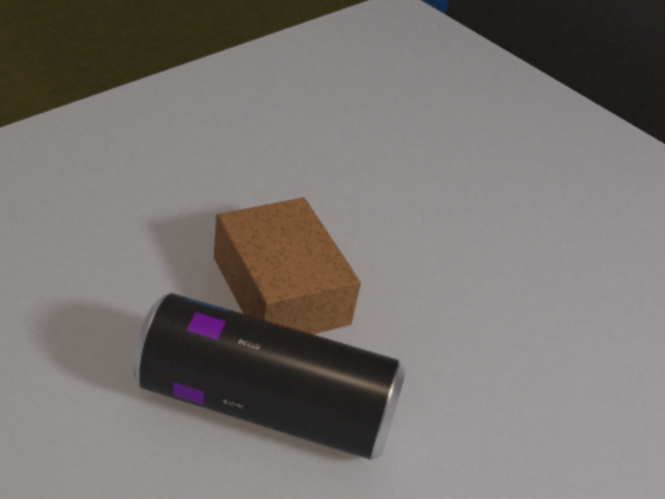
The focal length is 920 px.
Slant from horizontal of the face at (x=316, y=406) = 58 degrees
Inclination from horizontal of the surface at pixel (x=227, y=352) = 31 degrees
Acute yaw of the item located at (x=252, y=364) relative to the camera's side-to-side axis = 15 degrees
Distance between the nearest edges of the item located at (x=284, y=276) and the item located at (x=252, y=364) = 12 millimetres
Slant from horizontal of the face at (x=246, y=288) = 90 degrees
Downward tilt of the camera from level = 41 degrees
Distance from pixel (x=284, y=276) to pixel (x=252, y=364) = 79 millimetres
